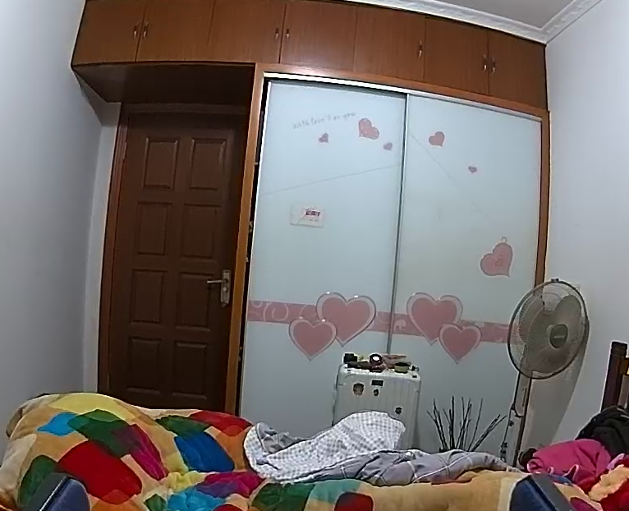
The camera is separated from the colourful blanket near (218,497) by 976 millimeters.
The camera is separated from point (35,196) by 2161 millimeters.
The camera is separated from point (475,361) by 2417 millimeters.
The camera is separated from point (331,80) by 2451 millimeters.
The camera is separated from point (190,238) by 3018 millimeters.
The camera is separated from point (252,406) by 2367 millimeters.
